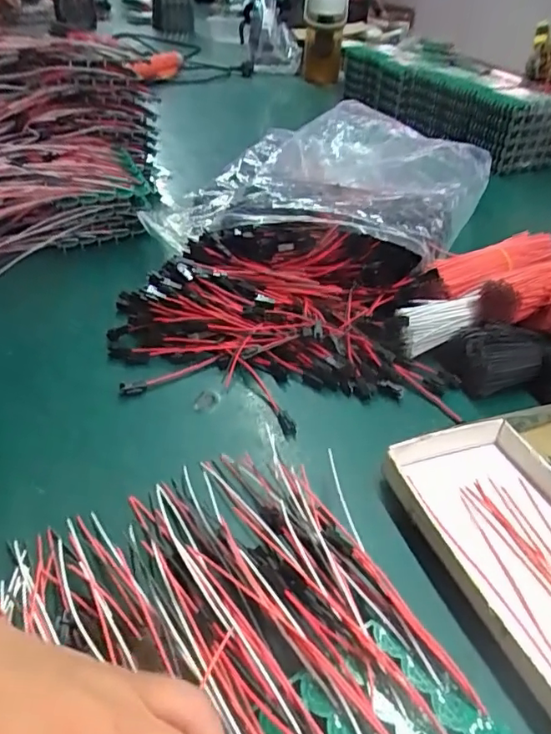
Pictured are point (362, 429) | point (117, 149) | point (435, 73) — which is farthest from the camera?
point (435, 73)

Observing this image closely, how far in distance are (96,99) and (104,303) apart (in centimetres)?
30.7

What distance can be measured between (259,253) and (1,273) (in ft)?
0.848

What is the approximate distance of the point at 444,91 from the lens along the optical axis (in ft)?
3.231

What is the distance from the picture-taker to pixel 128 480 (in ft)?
1.131

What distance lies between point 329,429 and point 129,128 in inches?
19.35

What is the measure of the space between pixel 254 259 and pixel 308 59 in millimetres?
984

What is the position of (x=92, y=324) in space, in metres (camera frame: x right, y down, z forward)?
(-0.157, -0.037, 0.477)

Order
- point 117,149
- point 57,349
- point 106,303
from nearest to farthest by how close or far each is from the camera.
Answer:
1. point 57,349
2. point 106,303
3. point 117,149

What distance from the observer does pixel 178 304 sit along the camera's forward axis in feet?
1.508

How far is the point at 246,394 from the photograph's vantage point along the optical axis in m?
0.412

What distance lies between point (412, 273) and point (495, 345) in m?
0.088

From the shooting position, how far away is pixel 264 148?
707 millimetres

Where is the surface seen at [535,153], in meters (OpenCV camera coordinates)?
(0.374, -0.308, 0.800)

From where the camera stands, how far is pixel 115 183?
0.575m

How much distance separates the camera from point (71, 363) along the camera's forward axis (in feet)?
1.440

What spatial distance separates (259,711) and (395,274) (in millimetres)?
334

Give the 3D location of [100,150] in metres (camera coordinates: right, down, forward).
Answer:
(-0.206, -0.255, 0.654)

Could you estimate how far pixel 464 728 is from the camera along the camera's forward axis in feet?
0.770

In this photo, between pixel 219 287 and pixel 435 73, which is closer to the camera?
pixel 219 287

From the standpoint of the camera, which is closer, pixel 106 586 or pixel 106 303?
pixel 106 586

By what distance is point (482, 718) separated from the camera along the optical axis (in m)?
0.238

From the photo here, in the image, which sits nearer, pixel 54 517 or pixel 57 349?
pixel 54 517
